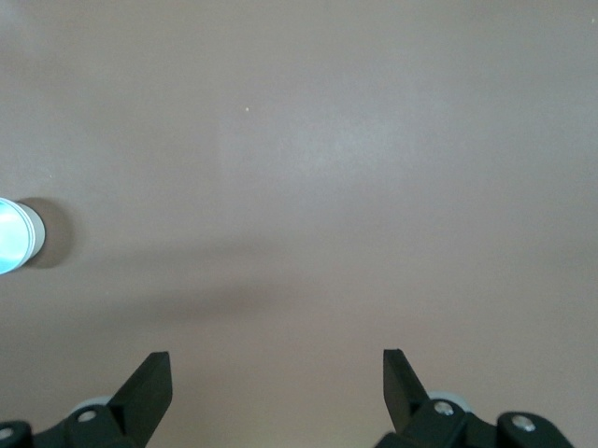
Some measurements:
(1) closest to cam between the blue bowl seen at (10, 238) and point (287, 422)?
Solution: blue bowl seen at (10, 238)
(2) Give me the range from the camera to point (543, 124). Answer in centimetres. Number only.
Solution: 62.5
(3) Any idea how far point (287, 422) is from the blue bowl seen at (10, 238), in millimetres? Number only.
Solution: 559
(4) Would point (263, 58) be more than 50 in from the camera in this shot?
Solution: no
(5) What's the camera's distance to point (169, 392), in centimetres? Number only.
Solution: 15.2
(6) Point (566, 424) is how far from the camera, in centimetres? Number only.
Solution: 69.2
